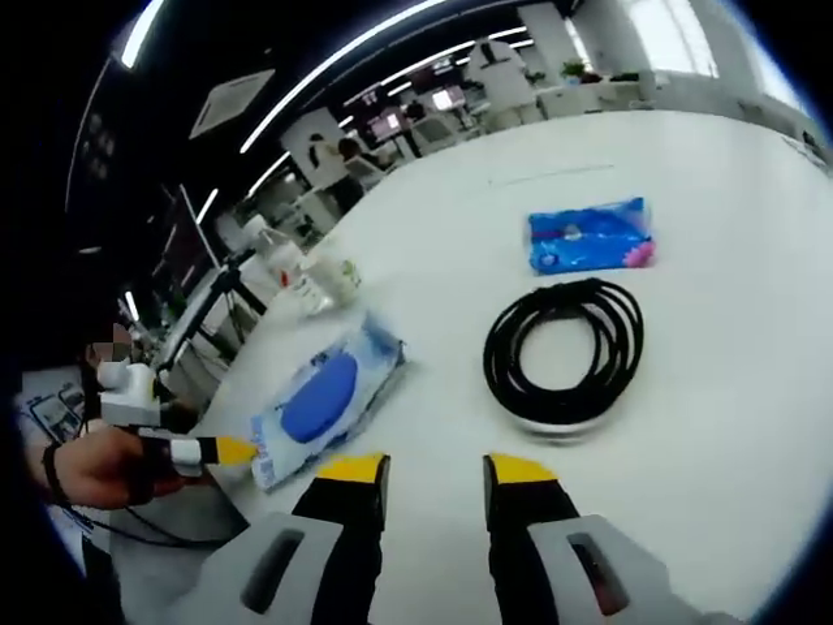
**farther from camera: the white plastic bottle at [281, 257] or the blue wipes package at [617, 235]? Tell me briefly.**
It's the white plastic bottle.

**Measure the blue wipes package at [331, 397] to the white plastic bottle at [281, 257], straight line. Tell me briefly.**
That's roughly 226 millimetres.

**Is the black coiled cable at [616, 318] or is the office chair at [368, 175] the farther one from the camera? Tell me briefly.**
The office chair is the farther one.

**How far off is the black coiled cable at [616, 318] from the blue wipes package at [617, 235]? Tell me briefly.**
116 millimetres

